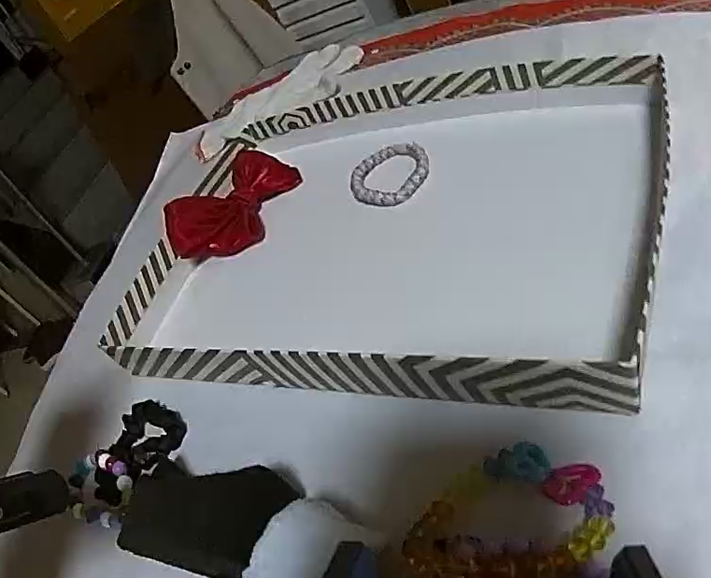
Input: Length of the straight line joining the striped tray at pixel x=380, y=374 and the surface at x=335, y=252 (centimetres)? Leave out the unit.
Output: 12.7
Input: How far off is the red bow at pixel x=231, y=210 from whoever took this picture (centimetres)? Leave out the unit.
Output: 41.5
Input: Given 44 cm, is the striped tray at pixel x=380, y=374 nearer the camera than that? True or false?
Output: True.
